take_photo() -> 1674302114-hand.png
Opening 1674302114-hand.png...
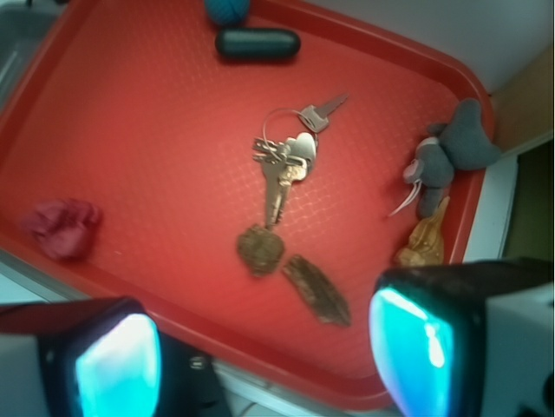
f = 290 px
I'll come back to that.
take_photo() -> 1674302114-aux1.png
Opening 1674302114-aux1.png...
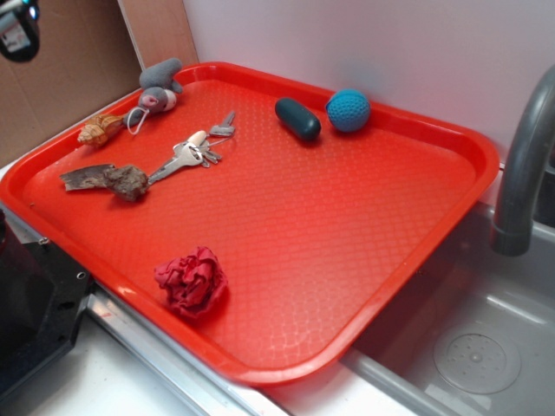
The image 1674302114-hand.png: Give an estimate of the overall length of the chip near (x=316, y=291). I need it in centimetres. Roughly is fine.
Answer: 6 cm
